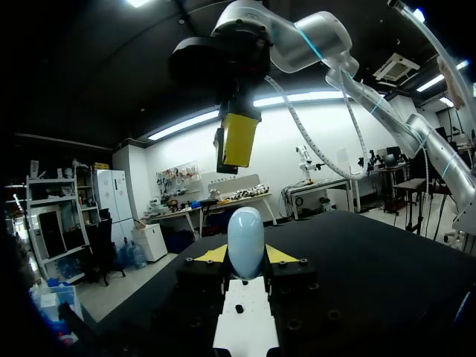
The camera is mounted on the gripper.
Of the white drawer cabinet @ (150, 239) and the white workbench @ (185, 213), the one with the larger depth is the white workbench.
